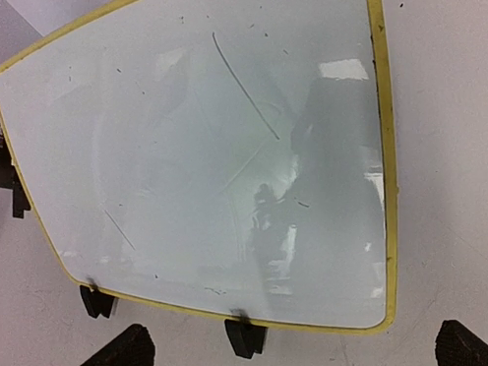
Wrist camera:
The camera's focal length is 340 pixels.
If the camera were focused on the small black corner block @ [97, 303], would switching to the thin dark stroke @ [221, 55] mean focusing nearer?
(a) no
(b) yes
(b)
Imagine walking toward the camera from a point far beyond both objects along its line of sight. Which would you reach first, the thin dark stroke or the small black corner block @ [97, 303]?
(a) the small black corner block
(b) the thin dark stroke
(a)
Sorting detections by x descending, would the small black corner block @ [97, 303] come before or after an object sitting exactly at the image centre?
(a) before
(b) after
(b)
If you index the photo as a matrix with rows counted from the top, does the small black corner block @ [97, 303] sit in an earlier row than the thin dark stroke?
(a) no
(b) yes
(a)
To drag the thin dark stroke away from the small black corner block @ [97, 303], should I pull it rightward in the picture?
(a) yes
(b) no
(a)
